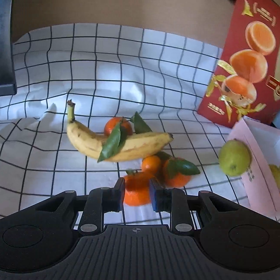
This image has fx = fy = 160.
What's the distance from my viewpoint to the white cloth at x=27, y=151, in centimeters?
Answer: Maybe 20.5cm.
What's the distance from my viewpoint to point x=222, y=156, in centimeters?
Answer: Maybe 24.9cm.
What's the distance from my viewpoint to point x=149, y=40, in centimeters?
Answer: Maybe 28.9cm.
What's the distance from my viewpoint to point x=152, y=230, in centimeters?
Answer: Maybe 6.1cm.
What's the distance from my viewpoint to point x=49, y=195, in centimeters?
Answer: Maybe 18.2cm.
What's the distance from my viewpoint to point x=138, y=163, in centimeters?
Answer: Maybe 24.6cm.
